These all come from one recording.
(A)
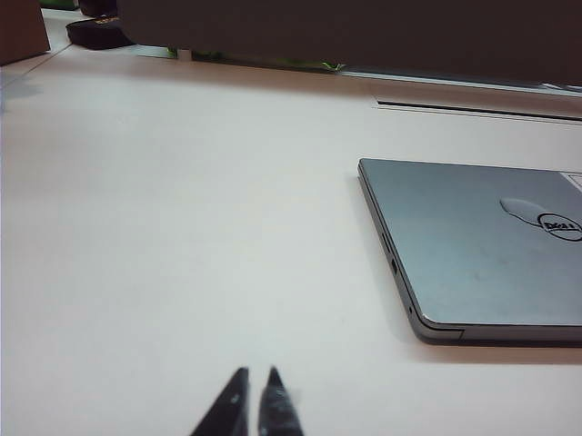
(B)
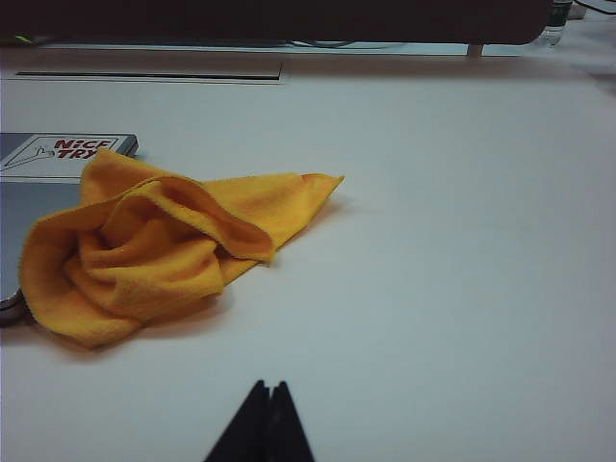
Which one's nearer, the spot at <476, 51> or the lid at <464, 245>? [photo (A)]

The lid at <464, 245>

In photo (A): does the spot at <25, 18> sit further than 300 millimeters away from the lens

Yes

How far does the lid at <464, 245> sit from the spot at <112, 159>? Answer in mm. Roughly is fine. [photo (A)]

Approximately 344 millimeters

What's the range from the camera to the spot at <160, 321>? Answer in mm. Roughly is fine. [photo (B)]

Approximately 267 millimeters

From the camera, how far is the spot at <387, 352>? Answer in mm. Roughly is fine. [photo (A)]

Approximately 262 millimeters

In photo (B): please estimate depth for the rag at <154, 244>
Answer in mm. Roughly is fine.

Approximately 285 millimeters

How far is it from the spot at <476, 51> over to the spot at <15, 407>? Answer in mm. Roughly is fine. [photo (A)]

Approximately 785 millimeters

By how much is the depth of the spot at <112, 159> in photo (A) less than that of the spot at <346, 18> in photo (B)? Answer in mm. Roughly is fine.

258 millimeters

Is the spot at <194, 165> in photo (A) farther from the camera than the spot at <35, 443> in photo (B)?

Yes

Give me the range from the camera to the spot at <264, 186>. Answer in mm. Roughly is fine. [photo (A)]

Approximately 409 millimeters

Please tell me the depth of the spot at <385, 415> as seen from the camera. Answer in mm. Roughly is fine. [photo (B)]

Approximately 222 millimeters

